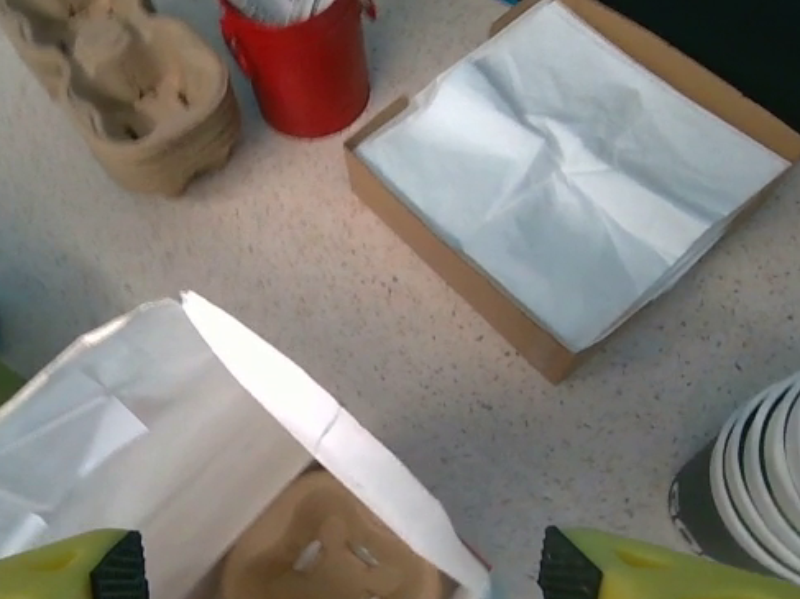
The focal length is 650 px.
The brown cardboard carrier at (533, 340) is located 31.8 cm from the end effector's fingertips.
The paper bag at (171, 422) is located 14.5 cm from the end effector's fingertips.
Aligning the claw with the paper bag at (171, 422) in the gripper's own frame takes 5.8 cm left and 5.9 cm down.
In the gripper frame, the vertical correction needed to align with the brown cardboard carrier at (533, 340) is 10.9 cm down.
